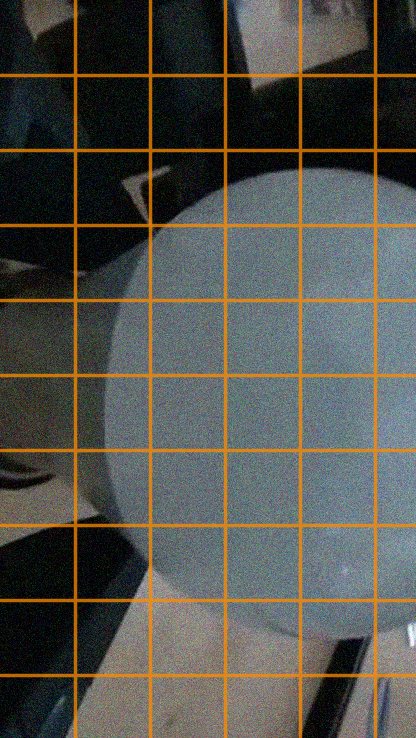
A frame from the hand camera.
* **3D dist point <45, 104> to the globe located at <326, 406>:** 45 millimeters
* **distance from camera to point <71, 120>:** 70 millimeters
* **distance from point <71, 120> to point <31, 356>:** 32 millimeters
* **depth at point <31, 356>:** 82 millimeters
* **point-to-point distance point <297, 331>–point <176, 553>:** 29 millimeters
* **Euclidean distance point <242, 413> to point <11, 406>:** 42 millimeters
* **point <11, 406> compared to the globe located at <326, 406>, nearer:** The globe located at <326, 406>
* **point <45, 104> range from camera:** 63 millimeters
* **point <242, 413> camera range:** 61 millimeters
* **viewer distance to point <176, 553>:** 68 millimeters
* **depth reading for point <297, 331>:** 60 millimeters
